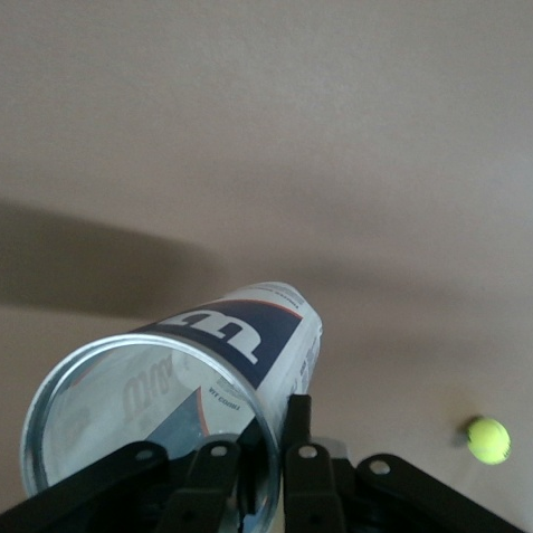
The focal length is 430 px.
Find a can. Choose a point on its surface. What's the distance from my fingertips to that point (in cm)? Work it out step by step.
Where the fingertips would meet: at (284, 436), depth: about 16.4 cm
Can: at (188, 379), depth: about 20.2 cm
Forward = object depth - fingertip depth = 20.2 - 16.4 = 3.8 cm
Right of the fingertips: about -4.8 cm
Down from the fingertips: about -1.2 cm
Distance = sqrt(forward^2 + right^2 + down^2) = sqrt(3.8^2 + (-4.8)^2 + (-1.2)^2) = 6.2 cm
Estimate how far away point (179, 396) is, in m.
0.20
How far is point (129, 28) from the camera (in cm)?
29.2
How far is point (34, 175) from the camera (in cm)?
30.2
